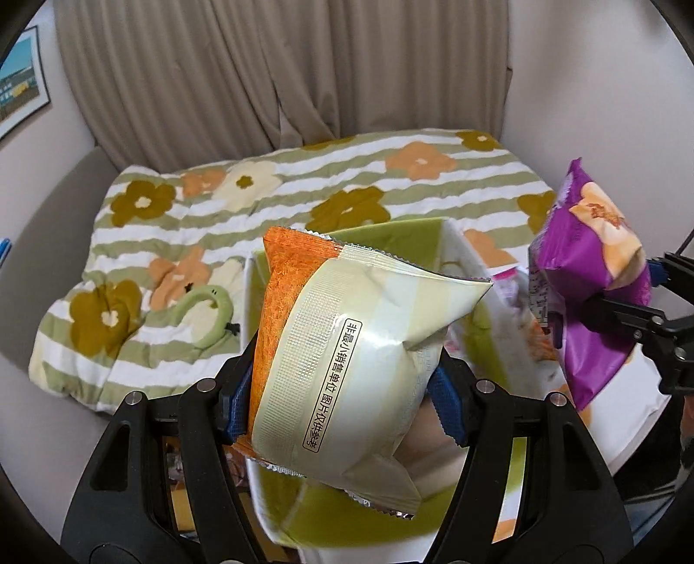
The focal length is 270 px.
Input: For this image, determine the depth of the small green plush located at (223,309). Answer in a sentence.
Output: That's 0.594m.
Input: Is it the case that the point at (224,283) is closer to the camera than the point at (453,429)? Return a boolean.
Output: false
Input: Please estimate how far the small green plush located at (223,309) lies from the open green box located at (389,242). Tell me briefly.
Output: Around 0.456m.
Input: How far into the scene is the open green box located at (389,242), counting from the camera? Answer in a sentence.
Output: It's 0.340m away.
